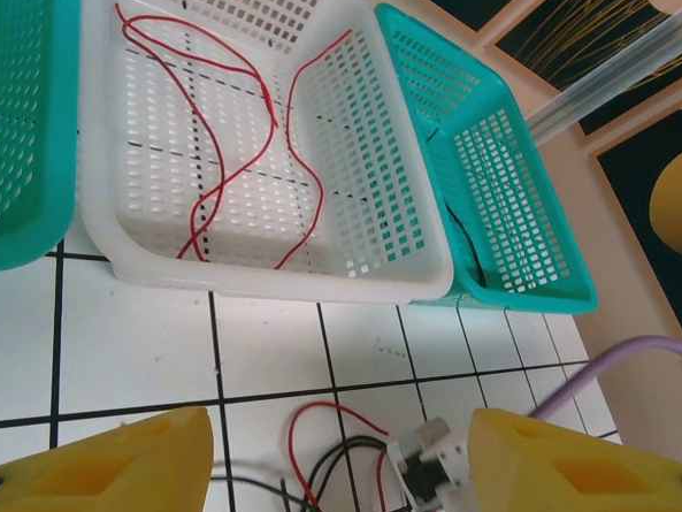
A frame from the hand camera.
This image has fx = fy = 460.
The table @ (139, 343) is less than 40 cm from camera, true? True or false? True.
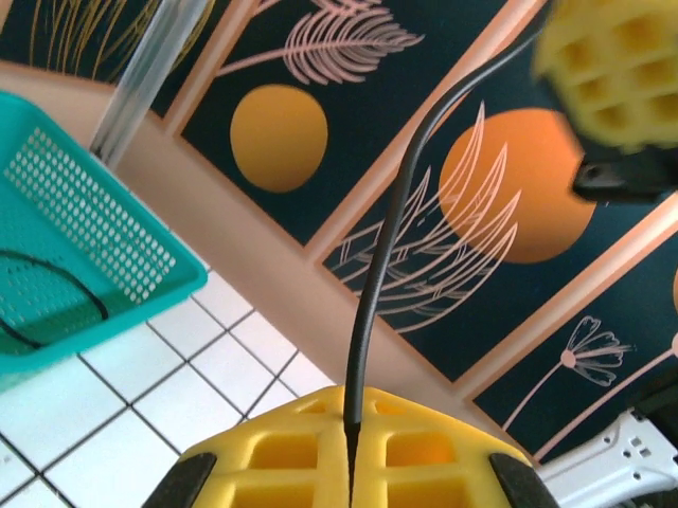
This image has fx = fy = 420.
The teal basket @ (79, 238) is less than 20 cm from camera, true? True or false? False.
